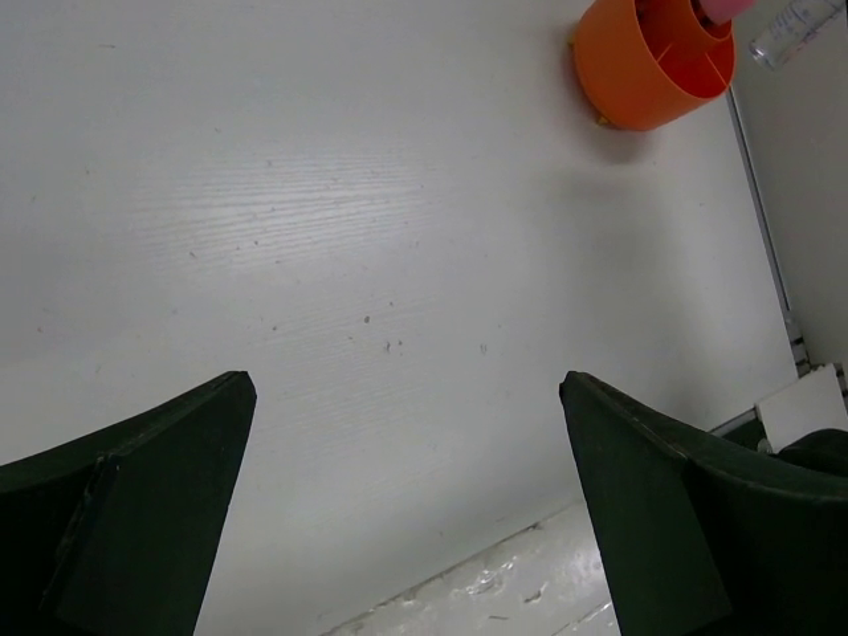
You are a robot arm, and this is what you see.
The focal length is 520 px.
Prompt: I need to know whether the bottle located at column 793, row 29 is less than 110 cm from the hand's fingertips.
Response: yes

